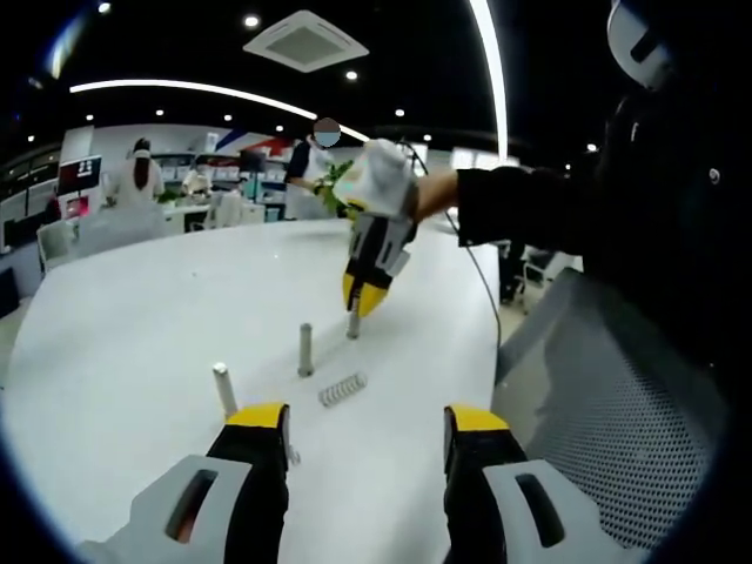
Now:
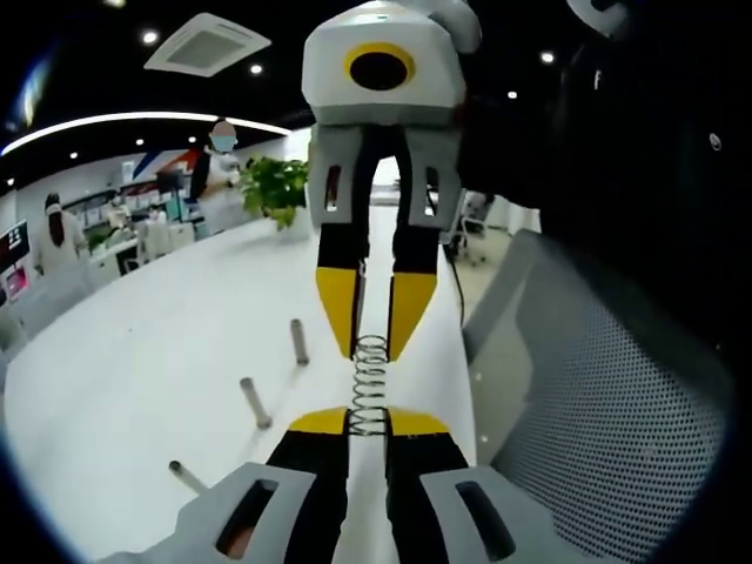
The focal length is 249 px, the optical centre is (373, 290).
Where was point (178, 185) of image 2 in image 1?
[258, 167]
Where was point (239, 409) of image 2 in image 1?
[284, 357]
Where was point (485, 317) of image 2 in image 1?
[518, 342]
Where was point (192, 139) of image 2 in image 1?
[279, 128]
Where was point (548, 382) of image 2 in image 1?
[557, 400]
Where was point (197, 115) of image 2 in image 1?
[289, 107]
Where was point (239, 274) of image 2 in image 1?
[307, 259]
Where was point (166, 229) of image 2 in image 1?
[239, 205]
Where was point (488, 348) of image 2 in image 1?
[514, 369]
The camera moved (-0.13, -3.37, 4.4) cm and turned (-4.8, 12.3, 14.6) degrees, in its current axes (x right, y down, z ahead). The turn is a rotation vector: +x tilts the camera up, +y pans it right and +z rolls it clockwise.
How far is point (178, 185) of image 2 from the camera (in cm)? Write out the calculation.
In image 1: (258, 167)
Lens distortion: too large to triangulate
Estimated depth: about 302.2 cm
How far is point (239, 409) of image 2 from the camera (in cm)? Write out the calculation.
In image 1: (284, 357)
Lens distortion: too large to triangulate
Estimated depth: about 20.5 cm
